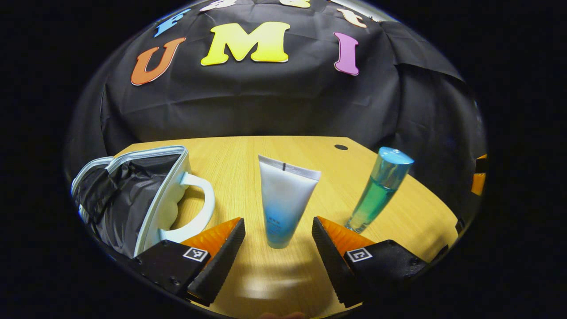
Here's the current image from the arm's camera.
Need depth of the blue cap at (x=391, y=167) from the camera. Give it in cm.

Around 9.6 cm

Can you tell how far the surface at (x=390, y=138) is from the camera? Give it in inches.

Around 21.9 in

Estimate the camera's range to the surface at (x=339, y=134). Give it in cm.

Around 63.9 cm

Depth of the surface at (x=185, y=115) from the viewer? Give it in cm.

Around 44.2 cm

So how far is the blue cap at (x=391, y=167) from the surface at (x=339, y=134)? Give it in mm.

Around 596 mm

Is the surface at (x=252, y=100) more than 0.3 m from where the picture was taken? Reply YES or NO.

YES

